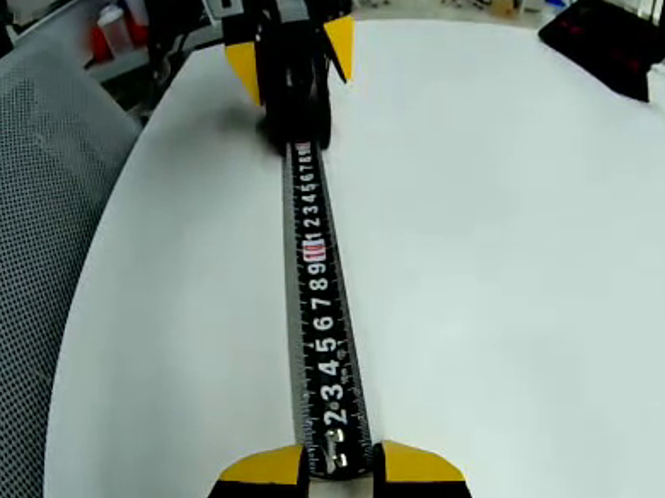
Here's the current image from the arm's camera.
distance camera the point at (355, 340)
15.5cm
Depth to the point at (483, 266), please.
17.5cm
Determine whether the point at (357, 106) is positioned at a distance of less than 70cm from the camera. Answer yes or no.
yes
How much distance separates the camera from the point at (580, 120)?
27.5cm
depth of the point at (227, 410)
13.7cm
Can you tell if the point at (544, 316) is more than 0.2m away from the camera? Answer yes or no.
no
